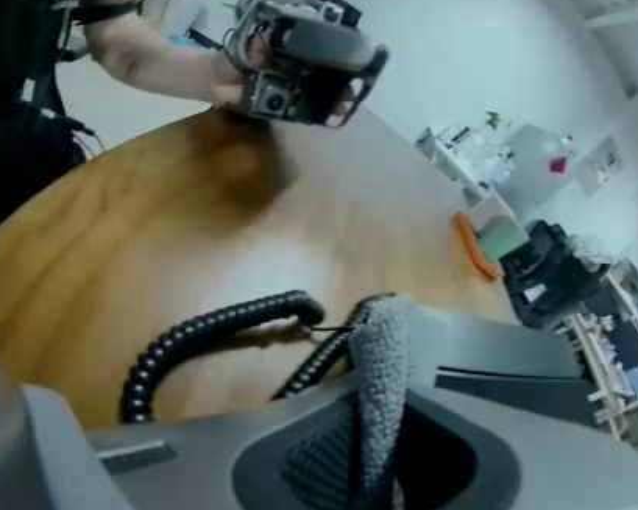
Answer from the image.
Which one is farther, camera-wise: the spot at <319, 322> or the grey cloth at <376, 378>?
The spot at <319, 322>
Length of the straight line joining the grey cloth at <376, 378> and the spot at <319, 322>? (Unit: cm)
Around 6.5 cm
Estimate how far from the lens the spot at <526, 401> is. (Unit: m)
Around 0.097 m
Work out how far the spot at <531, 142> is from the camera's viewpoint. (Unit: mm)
Around 1448 mm
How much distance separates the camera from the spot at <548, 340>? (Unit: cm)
Around 13.0 cm
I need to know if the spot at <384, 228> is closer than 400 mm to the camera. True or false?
True
